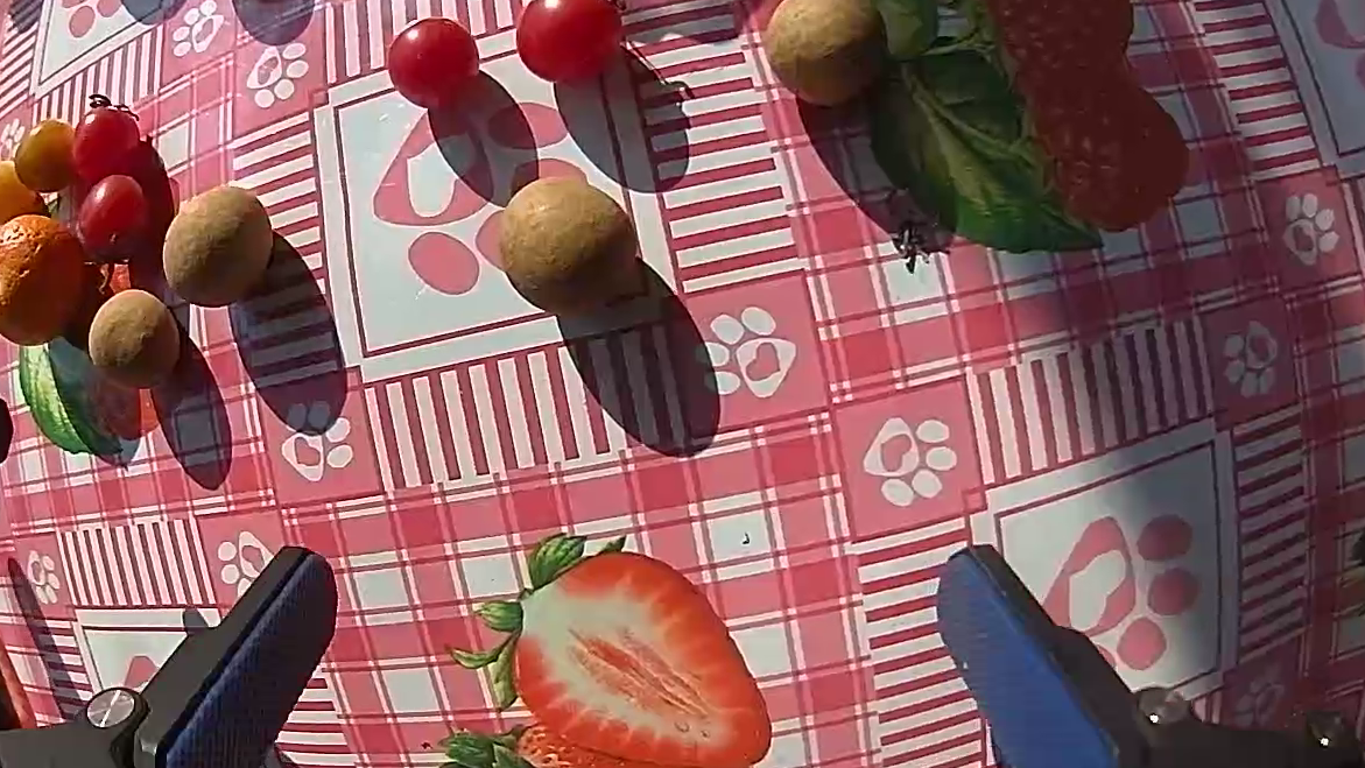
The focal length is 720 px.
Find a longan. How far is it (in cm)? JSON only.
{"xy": [565, 242], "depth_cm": 12.7}
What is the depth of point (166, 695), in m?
0.065
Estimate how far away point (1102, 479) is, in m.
0.135
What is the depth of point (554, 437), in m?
0.149
